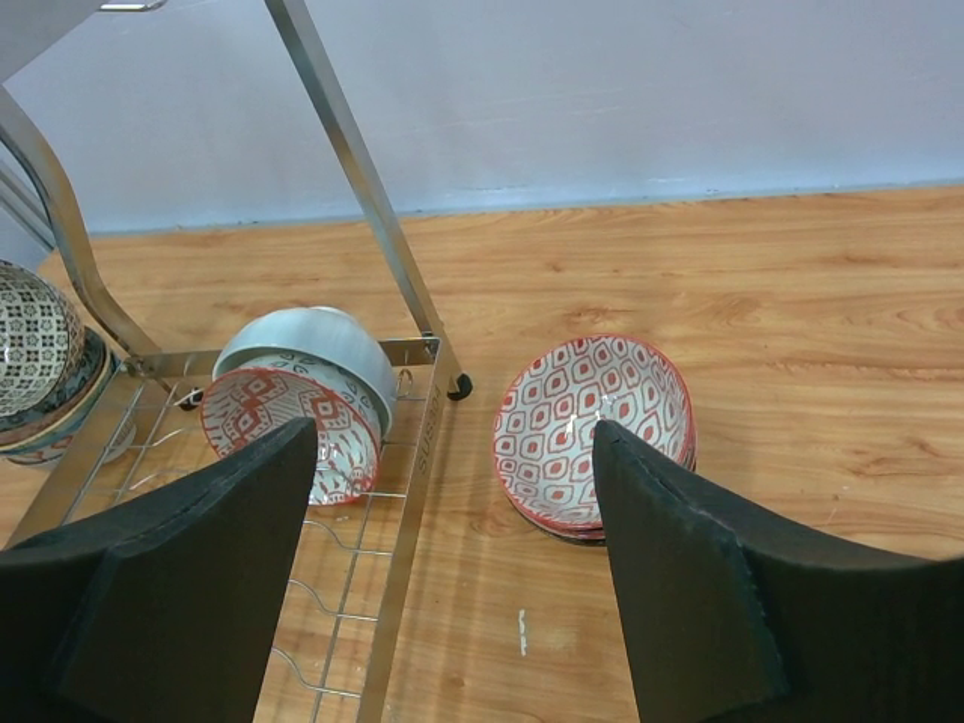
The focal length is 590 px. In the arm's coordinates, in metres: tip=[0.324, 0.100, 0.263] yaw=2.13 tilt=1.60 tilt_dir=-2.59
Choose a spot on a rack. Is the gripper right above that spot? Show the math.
Rack: at (329, 666)
Where the gripper would land: (565, 680)
Error right in the picture ≈ -0.146 m
Error up in the picture ≈ 0.014 m
Picture right, in the arm's axes = (cos(yaw), sin(yaw)) = (cos(2.13), sin(2.13)) = (-0.531, 0.848)
Picture up, in the arm's axes = (-sin(yaw), cos(yaw)) = (-0.848, -0.531)
Move = error right × picture right + error up × picture up = -0.146 × (-0.531, 0.848) + 0.014 × (-0.848, -0.531) = (0.066, -0.131) m
Goal = tip + move = (0.324, 0.100) + (0.066, -0.131) = (0.390, -0.031) m
Distance to move = √(0.066² + (-0.131)²) = 0.147 m
Lined up (within 0.02 m)? 0.147 ≥ 0.02, so no
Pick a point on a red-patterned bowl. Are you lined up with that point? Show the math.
Red-patterned bowl: at (591, 380)
Where the gripper would land: (565, 680)
Error right in the picture ≈ 0.040 m
Error up in the picture ≈ 0.157 m
Picture right, in the arm's axes = (cos(yaw), sin(yaw)) = (cos(2.13), sin(2.13)) = (-0.531, 0.848)
Picture up, in the arm's axes = (-sin(yaw), cos(yaw)) = (-0.848, -0.531)
Move = error right × picture right + error up × picture up = 0.040 × (-0.531, 0.848) + 0.157 × (-0.848, -0.531) = (-0.154, -0.049) m
Goal = tip + move = (0.324, 0.100) + (-0.154, -0.049) = (0.170, 0.051) m
Distance to move = √((-0.154)² + (-0.049)²) = 0.162 m
Lined up (within 0.02 m)? 0.162 ≥ 0.02, so no
